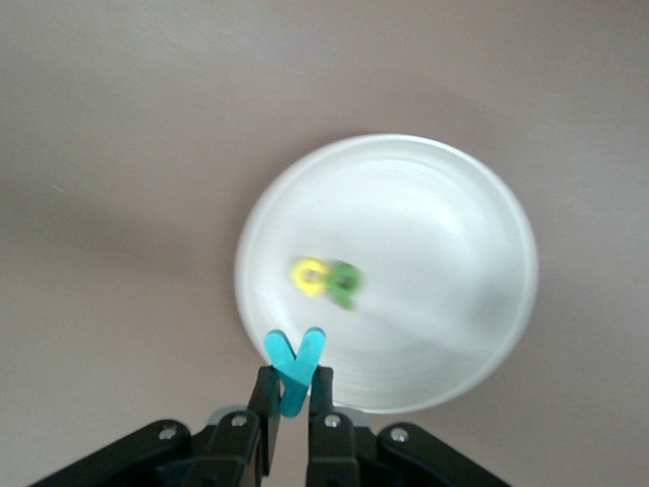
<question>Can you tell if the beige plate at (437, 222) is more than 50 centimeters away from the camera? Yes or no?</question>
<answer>No</answer>
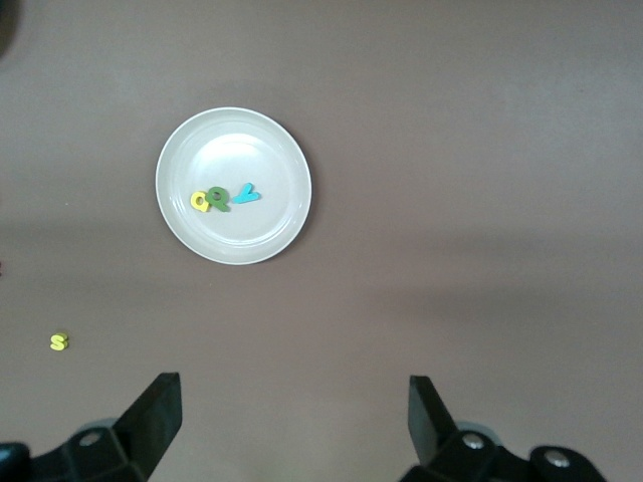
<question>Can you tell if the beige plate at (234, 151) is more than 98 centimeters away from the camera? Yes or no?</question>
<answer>No</answer>
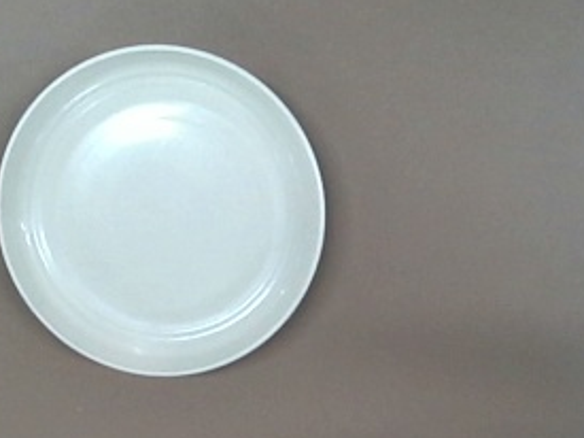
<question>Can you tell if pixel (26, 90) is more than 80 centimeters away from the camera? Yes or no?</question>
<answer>No</answer>
